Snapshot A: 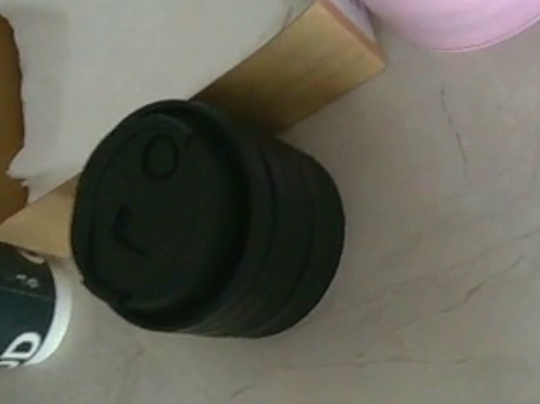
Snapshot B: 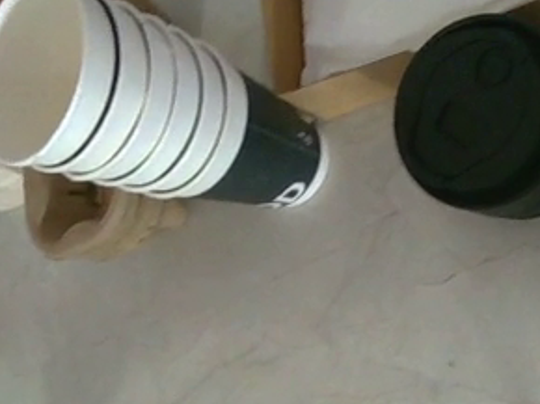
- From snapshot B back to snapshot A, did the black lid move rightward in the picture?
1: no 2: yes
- 1
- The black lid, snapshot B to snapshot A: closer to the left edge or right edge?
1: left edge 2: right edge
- 1
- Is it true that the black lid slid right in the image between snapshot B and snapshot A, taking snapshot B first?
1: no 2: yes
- 1
